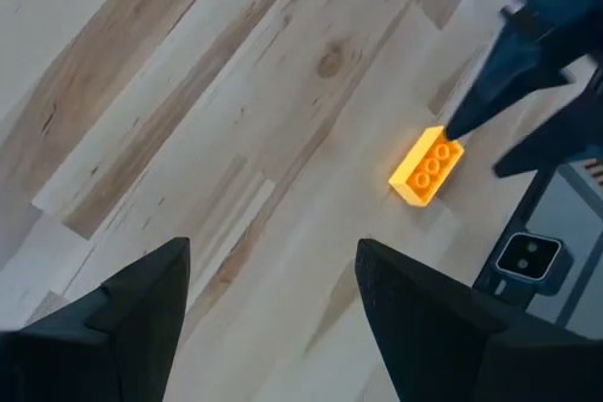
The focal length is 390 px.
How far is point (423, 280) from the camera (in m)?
0.080
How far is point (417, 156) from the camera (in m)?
0.325
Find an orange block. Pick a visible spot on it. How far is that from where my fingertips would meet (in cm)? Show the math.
Where the fingertips would meet: pixel (280, 258), depth ≈ 11.0 cm
Orange block: pixel (435, 155), depth ≈ 32.6 cm
Ahead = object depth - fingertip depth = 32.6 - 11.0 = 21.6 cm
Right of the fingertips ≈ 15.1 cm
Down from the fingertips ≈ -4.9 cm
Distance = √(ahead² + right² + down²) = √(21.6² + 15.1² + (-4.9)²) = 26.8 cm
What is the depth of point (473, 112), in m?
0.235
